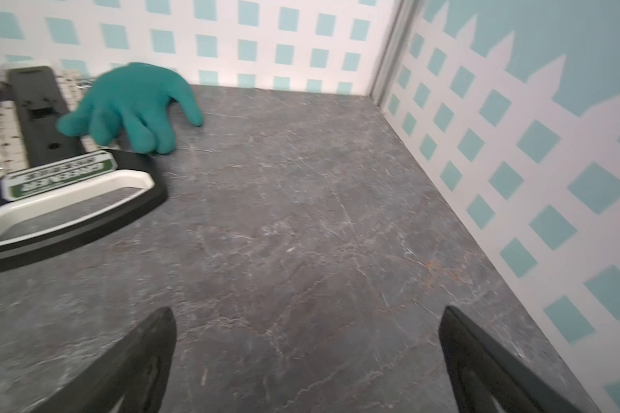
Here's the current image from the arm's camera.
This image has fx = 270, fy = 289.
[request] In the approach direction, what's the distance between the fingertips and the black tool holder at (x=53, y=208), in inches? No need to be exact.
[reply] Along where the gripper points, the separation between its tips and the black tool holder at (x=53, y=208) is 4 inches.
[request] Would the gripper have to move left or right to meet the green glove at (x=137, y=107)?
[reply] To line up with the green glove at (x=137, y=107), the gripper must shift left.
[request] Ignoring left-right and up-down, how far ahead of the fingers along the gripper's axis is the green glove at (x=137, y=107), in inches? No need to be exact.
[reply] In the pointing direction, the distance still to close between the jaws and the green glove at (x=137, y=107) is 9 inches.
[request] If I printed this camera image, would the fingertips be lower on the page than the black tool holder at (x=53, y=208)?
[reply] Yes.
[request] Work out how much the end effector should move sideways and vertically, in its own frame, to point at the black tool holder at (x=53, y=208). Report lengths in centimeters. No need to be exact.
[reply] Aligning the claw with the black tool holder at (x=53, y=208) in the tool frame takes 20 centimeters left and 3 centimeters down.
